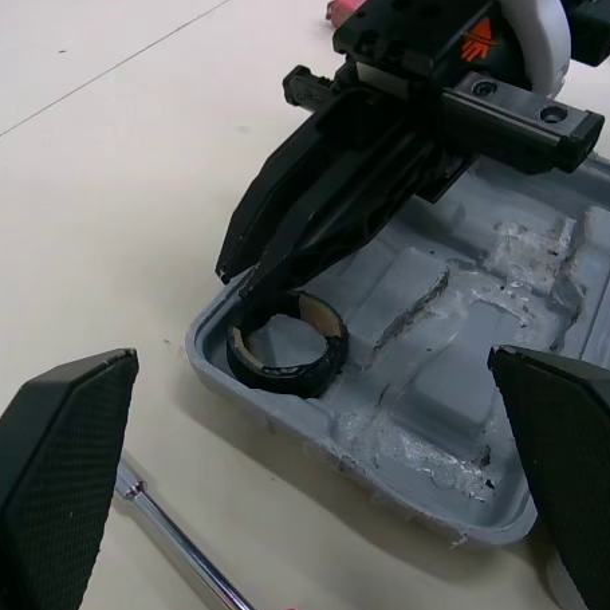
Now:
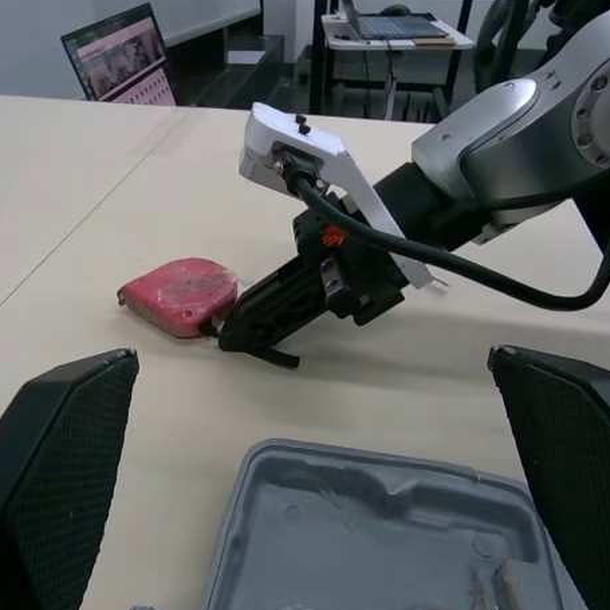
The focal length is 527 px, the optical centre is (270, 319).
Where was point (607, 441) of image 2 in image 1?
on the gripper
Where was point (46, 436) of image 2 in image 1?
on the gripper
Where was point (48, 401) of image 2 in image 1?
on the gripper
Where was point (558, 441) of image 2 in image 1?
on the gripper
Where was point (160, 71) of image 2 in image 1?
out of view
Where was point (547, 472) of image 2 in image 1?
on the gripper
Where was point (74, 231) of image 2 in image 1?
out of view
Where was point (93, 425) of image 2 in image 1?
on the gripper
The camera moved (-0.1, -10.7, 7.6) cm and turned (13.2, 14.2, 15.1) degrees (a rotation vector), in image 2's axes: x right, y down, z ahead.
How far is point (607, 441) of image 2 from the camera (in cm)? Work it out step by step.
In image 1: it moves with the camera, so can't triangulate
Depth ≈ 6.8 cm
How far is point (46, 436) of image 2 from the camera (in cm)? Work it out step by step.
In image 1: it moves with the camera, so can't triangulate
Depth ≈ 6.5 cm
